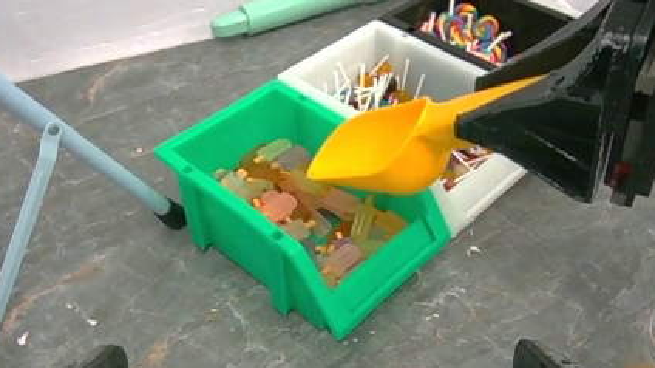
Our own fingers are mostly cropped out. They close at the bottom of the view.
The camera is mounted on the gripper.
Question: Looking down from my wrist, is the green bin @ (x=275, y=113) off to my left? Answer yes or no.
Answer: yes

Question: Is the yellow scoop @ (x=385, y=152) positioned to the left or right of the gripper in this frame? Tell me briefly.
Answer: Right, judging by the image.

Question: How far must you still advance to be level with the yellow scoop @ (x=385, y=152)? No need to be exact. Tell me briefly.
Answer: About 231 millimetres along the axis.

